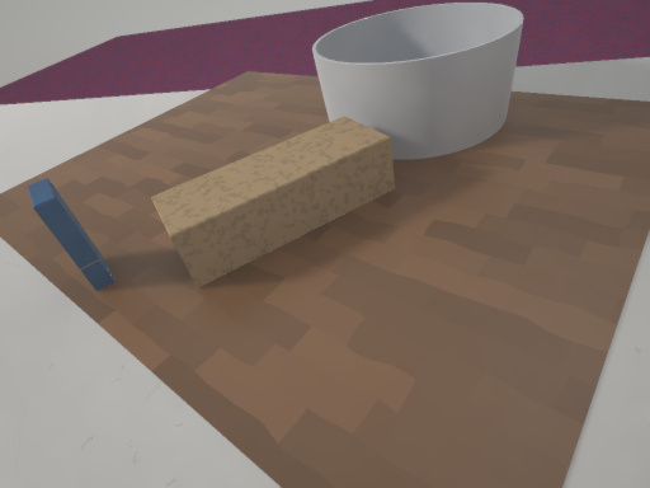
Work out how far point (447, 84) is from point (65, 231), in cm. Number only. 24
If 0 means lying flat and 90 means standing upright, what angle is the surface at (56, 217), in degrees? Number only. 90
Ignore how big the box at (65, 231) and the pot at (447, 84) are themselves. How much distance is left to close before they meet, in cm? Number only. 19
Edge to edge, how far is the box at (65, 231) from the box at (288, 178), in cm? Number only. 4
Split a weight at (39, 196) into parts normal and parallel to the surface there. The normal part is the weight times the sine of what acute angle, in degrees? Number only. 89
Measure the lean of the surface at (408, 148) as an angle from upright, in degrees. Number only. 4
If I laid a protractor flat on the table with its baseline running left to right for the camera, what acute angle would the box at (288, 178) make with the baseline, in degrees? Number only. 31
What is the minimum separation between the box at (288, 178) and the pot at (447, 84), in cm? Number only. 1
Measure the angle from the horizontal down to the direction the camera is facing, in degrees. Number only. 39
